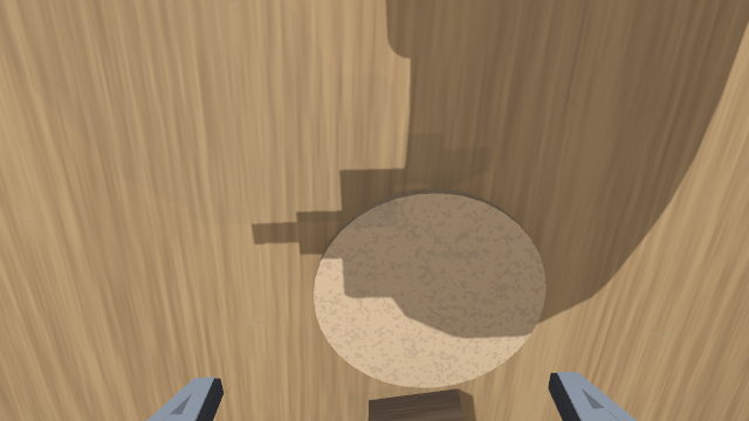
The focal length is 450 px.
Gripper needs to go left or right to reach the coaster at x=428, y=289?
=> Right.
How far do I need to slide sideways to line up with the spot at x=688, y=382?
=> Right: 5.4 in.
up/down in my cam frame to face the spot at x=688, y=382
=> Down.
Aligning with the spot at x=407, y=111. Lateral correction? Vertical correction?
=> Right: 0.3 in; up: 1.5 in.
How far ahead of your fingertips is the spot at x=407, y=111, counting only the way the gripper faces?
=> 3.2 in.
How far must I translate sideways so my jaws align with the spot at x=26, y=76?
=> Left: 4.6 in.
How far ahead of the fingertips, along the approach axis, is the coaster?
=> 3.0 in.
